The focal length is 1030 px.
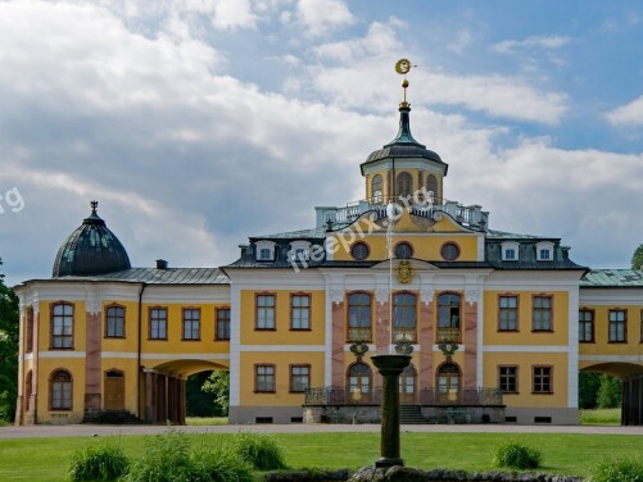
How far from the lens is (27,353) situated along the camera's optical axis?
161 ft

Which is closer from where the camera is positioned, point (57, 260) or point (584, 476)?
point (584, 476)

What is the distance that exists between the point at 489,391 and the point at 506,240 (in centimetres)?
721

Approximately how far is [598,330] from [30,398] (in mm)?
26608

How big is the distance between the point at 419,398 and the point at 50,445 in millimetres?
21766

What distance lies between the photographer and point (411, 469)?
16383 millimetres

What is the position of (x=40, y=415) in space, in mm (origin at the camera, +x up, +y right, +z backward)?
(-7931, -12674, -47262)

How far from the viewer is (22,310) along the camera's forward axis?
49.8 meters

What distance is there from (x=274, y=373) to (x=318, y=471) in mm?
28646

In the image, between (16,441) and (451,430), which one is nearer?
(16,441)

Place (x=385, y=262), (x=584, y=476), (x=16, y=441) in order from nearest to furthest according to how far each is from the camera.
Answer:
1. (x=584, y=476)
2. (x=16, y=441)
3. (x=385, y=262)

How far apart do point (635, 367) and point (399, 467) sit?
35203 mm

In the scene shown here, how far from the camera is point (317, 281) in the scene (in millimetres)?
47583

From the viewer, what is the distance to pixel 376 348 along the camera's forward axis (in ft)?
154

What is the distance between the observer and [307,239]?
4818 centimetres

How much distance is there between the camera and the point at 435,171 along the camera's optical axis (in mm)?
52175

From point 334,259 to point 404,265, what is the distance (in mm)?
3422

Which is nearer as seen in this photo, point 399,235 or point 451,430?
point 451,430

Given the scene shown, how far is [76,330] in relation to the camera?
4816cm

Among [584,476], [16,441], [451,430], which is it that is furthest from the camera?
[451,430]

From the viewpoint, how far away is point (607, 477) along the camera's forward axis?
1480 cm

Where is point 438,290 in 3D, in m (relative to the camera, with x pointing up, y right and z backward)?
(-2.26, 5.33, -46.76)

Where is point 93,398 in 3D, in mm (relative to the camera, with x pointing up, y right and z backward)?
(-7174, -10384, -47508)
